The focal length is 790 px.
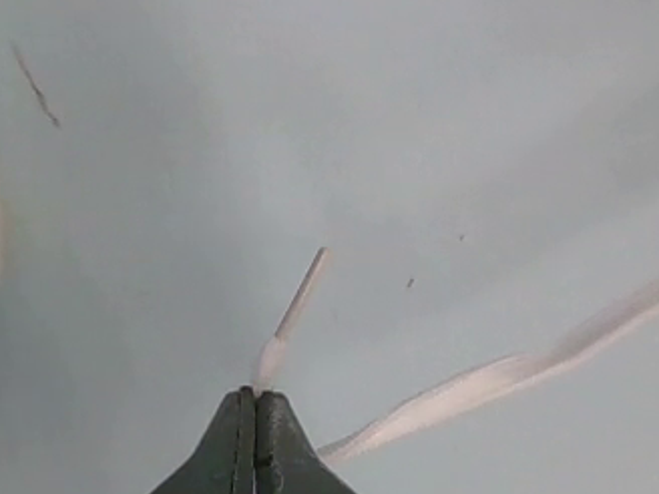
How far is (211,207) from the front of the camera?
0.235 m

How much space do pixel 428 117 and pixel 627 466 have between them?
4.96 inches

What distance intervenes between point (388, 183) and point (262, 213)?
39mm

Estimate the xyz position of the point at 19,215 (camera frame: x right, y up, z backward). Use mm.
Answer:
(-93, 9, -230)

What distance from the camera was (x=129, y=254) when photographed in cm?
23.4

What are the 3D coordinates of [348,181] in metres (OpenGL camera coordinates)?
(0.005, 0.019, -0.237)

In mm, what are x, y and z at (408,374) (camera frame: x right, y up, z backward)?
(24, -40, -242)

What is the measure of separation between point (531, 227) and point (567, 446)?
70 mm

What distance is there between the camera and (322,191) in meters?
0.237

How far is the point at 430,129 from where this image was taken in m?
0.238

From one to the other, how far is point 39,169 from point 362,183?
3.79 inches

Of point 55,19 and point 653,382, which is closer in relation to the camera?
point 55,19

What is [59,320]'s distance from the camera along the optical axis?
0.233 metres

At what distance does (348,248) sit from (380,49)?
5.8 cm

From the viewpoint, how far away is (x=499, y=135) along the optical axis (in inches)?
9.45

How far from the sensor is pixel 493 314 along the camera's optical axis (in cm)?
24.3

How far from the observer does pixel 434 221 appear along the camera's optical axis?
240mm

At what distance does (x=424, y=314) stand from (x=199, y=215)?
0.074 metres

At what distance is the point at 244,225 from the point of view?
23.6 centimetres
